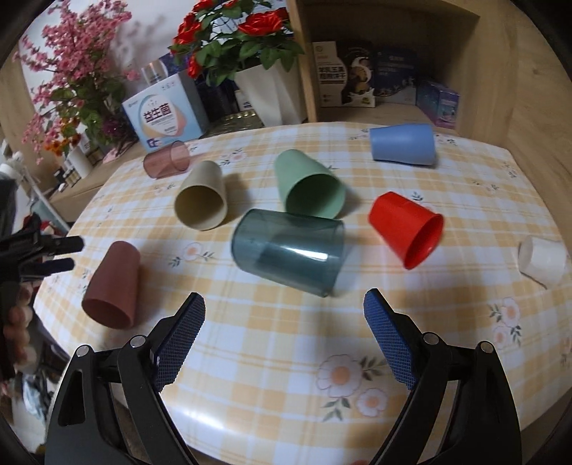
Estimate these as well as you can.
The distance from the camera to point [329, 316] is 19.3 centimeters.
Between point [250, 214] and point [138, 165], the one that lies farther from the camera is point [138, 165].
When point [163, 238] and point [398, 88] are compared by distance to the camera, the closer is point [163, 238].
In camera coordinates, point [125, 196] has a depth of 43.8 centimeters.
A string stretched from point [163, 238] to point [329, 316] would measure 26.1 centimeters.
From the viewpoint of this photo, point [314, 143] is 40.0 centimeters away.
